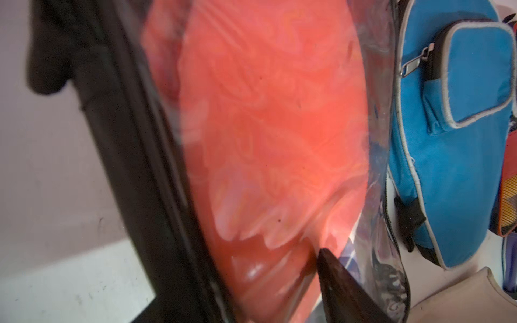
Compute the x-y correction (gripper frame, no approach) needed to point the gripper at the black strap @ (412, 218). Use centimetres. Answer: 16.7cm to the right / 5.5cm down
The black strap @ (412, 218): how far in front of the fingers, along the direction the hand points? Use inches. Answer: 3.4in
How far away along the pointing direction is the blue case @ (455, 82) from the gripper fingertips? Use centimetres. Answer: 11.1cm
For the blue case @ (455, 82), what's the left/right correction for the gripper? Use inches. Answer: 6.9in to the right
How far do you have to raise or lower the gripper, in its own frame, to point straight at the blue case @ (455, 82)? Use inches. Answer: 2.8in up
